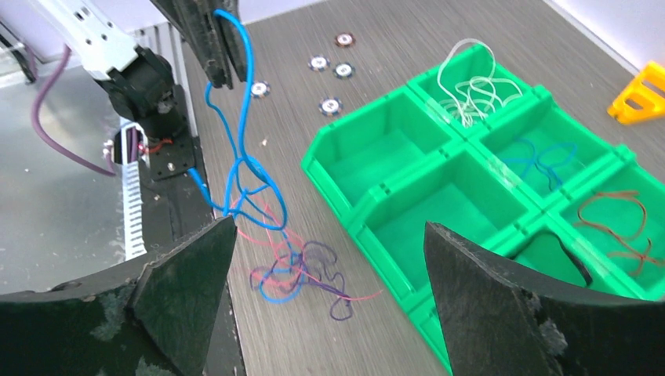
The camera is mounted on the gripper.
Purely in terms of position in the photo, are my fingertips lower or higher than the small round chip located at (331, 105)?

Lower.

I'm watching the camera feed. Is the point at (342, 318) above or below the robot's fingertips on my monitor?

Below.

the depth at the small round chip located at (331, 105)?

Around 22.5 inches.

